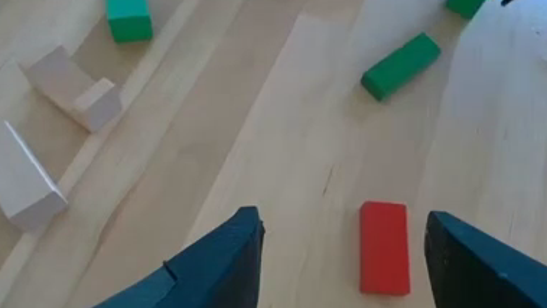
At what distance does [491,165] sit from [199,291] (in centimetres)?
35.0

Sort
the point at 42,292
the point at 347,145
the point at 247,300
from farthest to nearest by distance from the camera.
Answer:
the point at 347,145 → the point at 42,292 → the point at 247,300

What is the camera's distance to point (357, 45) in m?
0.404

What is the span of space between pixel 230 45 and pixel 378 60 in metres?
0.128

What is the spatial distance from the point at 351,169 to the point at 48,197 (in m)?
0.204

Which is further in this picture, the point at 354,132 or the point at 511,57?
the point at 511,57

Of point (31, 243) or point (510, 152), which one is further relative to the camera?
point (510, 152)

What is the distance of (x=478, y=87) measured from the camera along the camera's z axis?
399 mm

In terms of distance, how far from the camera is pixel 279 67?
0.384 meters

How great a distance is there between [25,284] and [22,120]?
0.116 meters

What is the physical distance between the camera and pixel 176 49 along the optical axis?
0.381 meters

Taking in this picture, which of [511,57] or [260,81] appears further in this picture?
[511,57]

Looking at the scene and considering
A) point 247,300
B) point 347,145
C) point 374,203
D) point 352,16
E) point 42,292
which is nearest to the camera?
point 247,300

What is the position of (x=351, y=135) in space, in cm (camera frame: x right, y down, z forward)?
(6.1, -1.5, 36.3)

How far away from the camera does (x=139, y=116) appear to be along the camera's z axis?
0.351 m

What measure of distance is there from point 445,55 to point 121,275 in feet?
1.046

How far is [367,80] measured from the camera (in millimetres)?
376

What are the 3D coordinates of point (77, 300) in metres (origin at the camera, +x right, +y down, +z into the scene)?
(-0.119, 0.089, 0.291)

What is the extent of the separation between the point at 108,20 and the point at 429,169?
270mm

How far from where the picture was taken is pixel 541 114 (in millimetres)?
393

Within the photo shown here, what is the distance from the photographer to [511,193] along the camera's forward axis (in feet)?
1.167

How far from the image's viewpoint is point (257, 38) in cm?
39.5

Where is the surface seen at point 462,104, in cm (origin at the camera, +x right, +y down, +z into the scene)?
(16.1, -4.2, 38.8)
